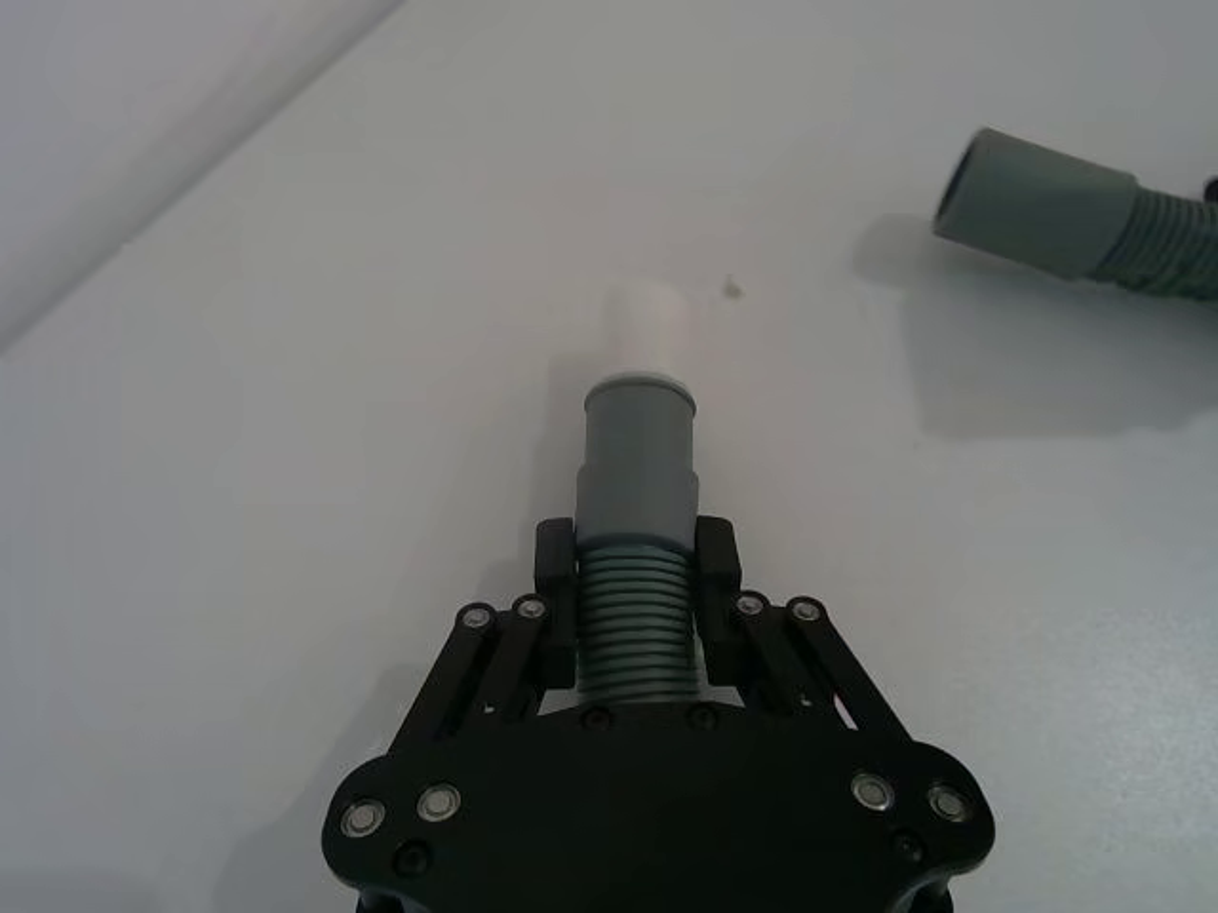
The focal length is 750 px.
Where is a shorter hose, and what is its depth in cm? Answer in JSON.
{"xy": [638, 455], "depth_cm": 16.4}
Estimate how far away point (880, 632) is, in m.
0.16
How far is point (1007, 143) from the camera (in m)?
0.20
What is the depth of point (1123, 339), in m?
0.22
